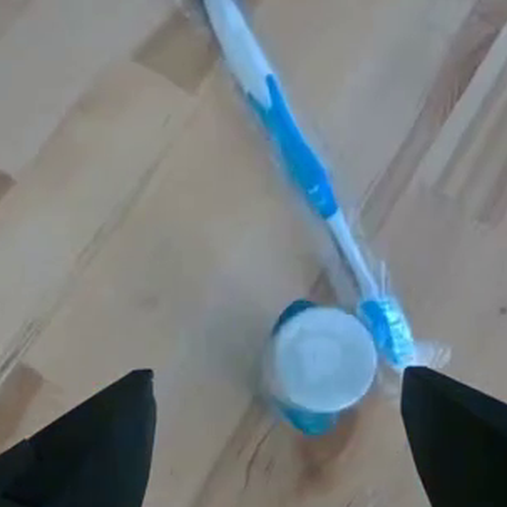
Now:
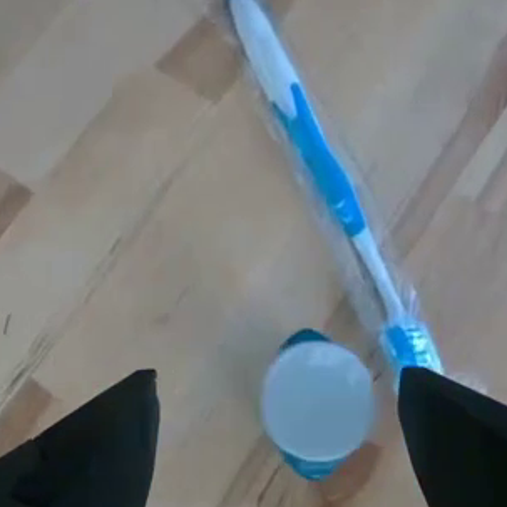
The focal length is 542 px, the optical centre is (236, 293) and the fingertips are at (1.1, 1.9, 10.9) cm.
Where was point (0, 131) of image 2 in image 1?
out of view
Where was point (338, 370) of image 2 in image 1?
[347, 336]
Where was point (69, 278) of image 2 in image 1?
[55, 264]
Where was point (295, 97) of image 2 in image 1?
[270, 89]
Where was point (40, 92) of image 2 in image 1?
[17, 81]
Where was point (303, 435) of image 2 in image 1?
[315, 393]
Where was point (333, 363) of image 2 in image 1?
[341, 329]
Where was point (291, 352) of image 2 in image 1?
[294, 320]
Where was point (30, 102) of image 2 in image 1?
[7, 91]
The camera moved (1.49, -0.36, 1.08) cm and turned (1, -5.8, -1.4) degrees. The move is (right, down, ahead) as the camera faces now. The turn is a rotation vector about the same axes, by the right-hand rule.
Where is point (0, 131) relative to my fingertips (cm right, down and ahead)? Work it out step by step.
In image 1: out of view, so can't triangulate
Depth ≈ 21.8 cm
Right of the camera = (x − centre x) × depth / focal length = (0 − 236) × 21.8 / 542 = -9.5 cm
Down from the camera = (y − centre y) × depth / focal length = (131 − 293) × 21.8 / 542 = -6.5 cm
Offset = (right, down, depth) − fingertips = (-9.5, -6.5, 21.8) − (1.1, 1.9, 10.9) = (-10.6, -8.4, 10.9) cm
Between the fingers? no
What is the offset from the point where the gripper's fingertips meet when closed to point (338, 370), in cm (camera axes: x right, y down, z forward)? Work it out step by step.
In image 1: (347, 336)
Lens distortion: small
Without the rotation = (347, 336) rotated by (-1, 5.8, 1.4) degrees = (405, 350)
Parallax in x = 405 − 338 = 67 px
Pixels from centre = 405 − 236 = 169 px
Depth = (focal length × move right − pixels from centre × move ahead) / parallax = (542 × 1.49 − 169 × 1.08) / 67 = (807.58 − 182.52) / 67 = 625.06 / 67 = 9.3 cm
Right of the camera = (x − centre x) × depth / focal length = (338 − 236) × 9.3 / 542 = 1.8 cm
Down from the camera = (y − centre y) × depth / focal length = (370 − 293) × 9.3 / 542 = 1.3 cm
Offset = (right, down, depth) − fingertips = (1.8, 1.3, 9.3) − (1.1, 1.9, 10.9) = (0.7, -0.6, -1.6) cm
Between the fingers? maybe
